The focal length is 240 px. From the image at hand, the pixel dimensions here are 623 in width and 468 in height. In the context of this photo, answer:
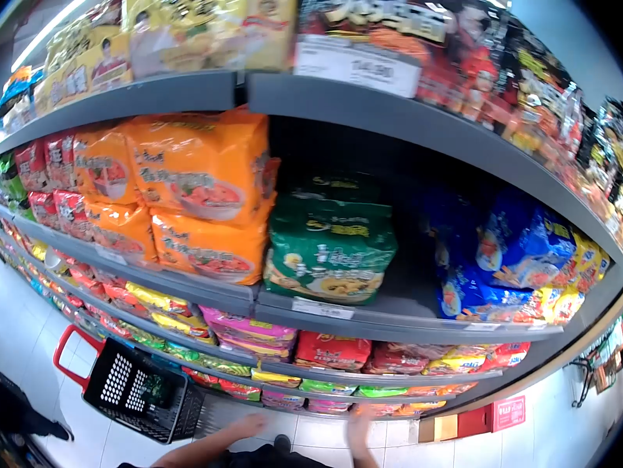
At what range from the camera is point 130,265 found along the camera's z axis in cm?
39.5

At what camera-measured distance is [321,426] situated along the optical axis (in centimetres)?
111.3

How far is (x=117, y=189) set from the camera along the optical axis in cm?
29.8

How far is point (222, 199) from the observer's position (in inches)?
11.26

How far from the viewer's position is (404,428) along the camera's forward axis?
1.163 m

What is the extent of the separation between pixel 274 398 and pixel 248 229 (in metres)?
1.047

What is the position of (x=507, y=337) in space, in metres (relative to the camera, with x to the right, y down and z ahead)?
(0.452, 0.225, 0.368)

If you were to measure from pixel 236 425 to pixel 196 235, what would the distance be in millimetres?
494

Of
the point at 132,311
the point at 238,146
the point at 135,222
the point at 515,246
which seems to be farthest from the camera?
the point at 132,311

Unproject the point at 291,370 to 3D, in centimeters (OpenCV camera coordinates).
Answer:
(-5.6, 41.4, 64.3)

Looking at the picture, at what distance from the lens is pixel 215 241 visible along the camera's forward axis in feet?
1.142

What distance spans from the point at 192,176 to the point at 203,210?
0.054m

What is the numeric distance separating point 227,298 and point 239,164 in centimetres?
25.5

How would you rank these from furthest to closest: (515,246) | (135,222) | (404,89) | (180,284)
(180,284) → (135,222) → (515,246) → (404,89)

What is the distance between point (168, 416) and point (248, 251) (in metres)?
1.475

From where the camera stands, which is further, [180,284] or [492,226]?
[180,284]

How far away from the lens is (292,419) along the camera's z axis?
3.761 ft

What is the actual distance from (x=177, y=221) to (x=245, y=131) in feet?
0.639

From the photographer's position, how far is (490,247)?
32.7 centimetres

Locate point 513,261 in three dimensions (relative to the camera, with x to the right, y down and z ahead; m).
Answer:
(0.319, 0.038, 0.274)

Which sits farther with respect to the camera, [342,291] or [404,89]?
[342,291]

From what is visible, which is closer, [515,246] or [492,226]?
[515,246]

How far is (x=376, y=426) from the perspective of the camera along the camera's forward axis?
115.3 centimetres
